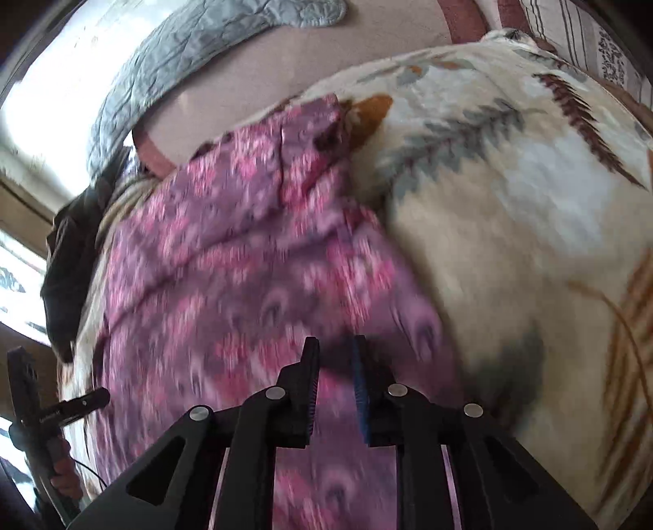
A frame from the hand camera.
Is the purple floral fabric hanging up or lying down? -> It is lying down, spread over the bedding.
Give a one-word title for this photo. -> Bedding
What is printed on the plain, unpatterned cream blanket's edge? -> The cream blanket isn't plain; it has a pattern of leaves and fern-like fronds.
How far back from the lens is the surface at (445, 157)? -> About 144 mm from the camera.
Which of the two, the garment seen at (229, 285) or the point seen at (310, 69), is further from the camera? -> The point seen at (310, 69) is the more distant one.
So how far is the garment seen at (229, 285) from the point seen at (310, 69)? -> Somewhere around 394 mm.
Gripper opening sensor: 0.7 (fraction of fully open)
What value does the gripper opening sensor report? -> The gripper opening sensor reports 0.7 of fully open.
